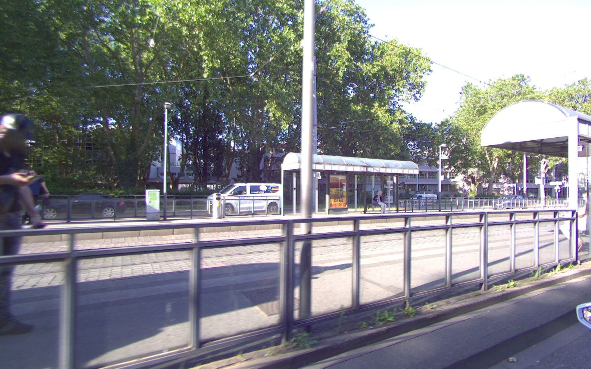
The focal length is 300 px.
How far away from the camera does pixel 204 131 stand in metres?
37.3

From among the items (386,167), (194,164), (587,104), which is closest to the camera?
(386,167)

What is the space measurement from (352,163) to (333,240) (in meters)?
7.21

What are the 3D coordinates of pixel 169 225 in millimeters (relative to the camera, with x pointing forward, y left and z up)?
(10155, 4293, -1242)

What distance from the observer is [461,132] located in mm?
50117

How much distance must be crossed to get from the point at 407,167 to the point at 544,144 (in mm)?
9285

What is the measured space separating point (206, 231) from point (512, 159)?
2495 inches

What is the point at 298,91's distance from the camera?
8.78 ft

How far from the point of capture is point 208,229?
35.4 ft

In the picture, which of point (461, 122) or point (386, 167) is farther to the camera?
point (461, 122)

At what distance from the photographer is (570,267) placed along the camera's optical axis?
512 cm

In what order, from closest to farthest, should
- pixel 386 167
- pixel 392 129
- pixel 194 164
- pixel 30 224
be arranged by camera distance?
pixel 30 224 → pixel 386 167 → pixel 392 129 → pixel 194 164

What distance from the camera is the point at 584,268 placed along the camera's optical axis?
5.22 m

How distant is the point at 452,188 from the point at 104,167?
76030 millimetres

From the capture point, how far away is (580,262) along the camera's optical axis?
17.5 ft

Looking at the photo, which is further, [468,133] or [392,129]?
[468,133]

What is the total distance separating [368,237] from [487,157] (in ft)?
172

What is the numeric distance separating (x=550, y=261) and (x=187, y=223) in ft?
31.6

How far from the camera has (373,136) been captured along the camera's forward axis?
3042 cm

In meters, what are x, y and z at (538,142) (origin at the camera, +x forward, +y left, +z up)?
(8.20, -6.52, 1.14)

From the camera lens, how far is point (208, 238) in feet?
30.1

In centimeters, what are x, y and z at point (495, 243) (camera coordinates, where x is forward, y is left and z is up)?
(705, -459, -126)

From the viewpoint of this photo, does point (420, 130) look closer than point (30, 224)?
No
